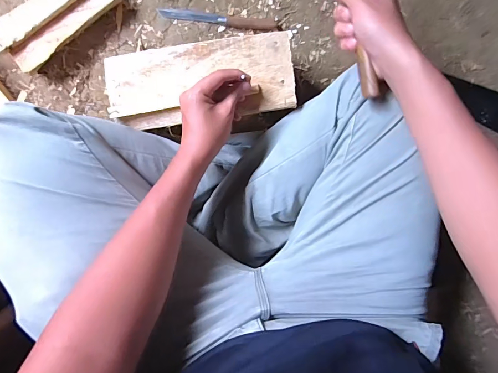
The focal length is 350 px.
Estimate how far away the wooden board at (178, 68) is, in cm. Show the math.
Opposite edges: (107, 97), (294, 68)
Actual size ≈ 28.0 cm
Size in the image = √((294 − 107)² + (97 − 68)²) = 189 px
Depth = focal length × actual size ÷ size in the image = 350 × 28.0 ÷ 189 = 51.9 cm
